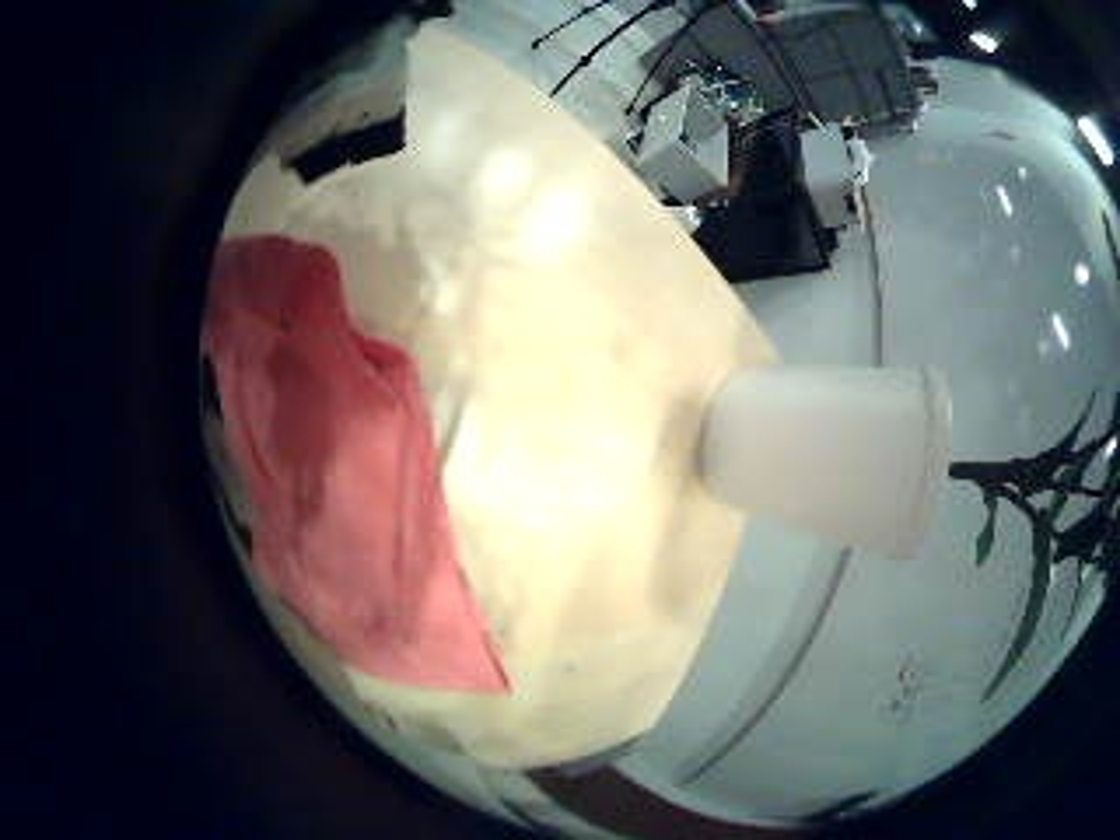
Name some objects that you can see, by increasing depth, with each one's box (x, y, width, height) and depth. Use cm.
- white plastic cup: [700, 368, 252, 188], 16.4 cm
- white box: [637, 84, 91, 119], 84.2 cm

